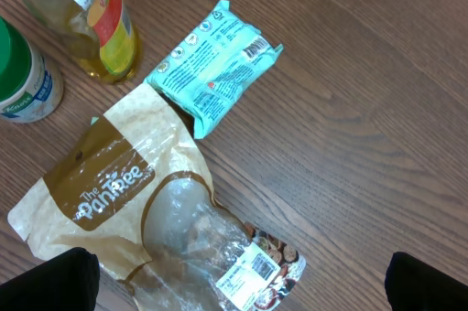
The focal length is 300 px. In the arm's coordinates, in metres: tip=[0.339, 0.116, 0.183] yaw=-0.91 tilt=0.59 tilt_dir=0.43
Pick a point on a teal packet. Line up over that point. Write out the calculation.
Teal packet: at (203, 76)
Going straight down, the gripper lands at: (207, 220)
Error right in the picture ≈ -0.007 m
Error up in the picture ≈ 0.128 m
Picture right, in the arm's axes = (cos(yaw), sin(yaw)) = (cos(-0.91), sin(-0.91)) = (0.614, -0.790)
Picture up, in the arm's axes = (-sin(yaw), cos(yaw)) = (0.790, 0.614)
Move = error right * picture right + error up * picture up = -0.007 * (0.614, -0.790) + 0.128 * (0.790, 0.614) = (0.097, 0.084) m
Goal = tip + move = (0.339, 0.116) + (0.097, 0.084) = (0.436, 0.200) m
Length of the move = sqrt(0.097^2 + 0.084^2) = 0.128 m
Lined up to begin with (within 0.02 m)? 0.128 >= 0.02, so no
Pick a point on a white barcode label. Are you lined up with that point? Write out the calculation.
White barcode label: at (258, 46)
Going straight down, the gripper lands at: (207, 220)
Error right in the picture ≈ 0.045 m
Error up in the picture ≈ 0.164 m
Picture right, in the arm's axes = (cos(yaw), sin(yaw)) = (cos(-0.91), sin(-0.91)) = (0.614, -0.790)
Picture up, in the arm's axes = (-sin(yaw), cos(yaw)) = (0.790, 0.614)
Move = error right * picture right + error up * picture up = 0.045 * (0.614, -0.790) + 0.164 * (0.790, 0.614) = (0.157, 0.065) m
Goal = tip + move = (0.339, 0.116) + (0.157, 0.065) = (0.496, 0.181) m
Length of the move = sqrt(0.157^2 + 0.065^2) = 0.170 m
Lined up (within 0.02 m)? 0.170 >= 0.02, so no
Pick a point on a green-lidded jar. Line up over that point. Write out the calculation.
Green-lidded jar: at (2, 78)
Going straight down, the gripper lands at: (207, 220)
Error right in the picture ≈ -0.140 m
Error up in the picture ≈ 0.096 m
Picture right, in the arm's axes = (cos(yaw), sin(yaw)) = (cos(-0.91), sin(-0.91)) = (0.614, -0.790)
Picture up, in the arm's axes = (-sin(yaw), cos(yaw)) = (0.790, 0.614)
Move = error right * picture right + error up * picture up = -0.140 * (0.614, -0.790) + 0.096 * (0.790, 0.614) = (-0.010, 0.170) m
Goal = tip + move = (0.339, 0.116) + (-0.010, 0.170) = (0.329, 0.286) m
Length of the move = sqrt((-0.010)^2 + 0.170^2) = 0.170 m
Lined up to begin with (within 0.02 m)? 0.170 >= 0.02, so no
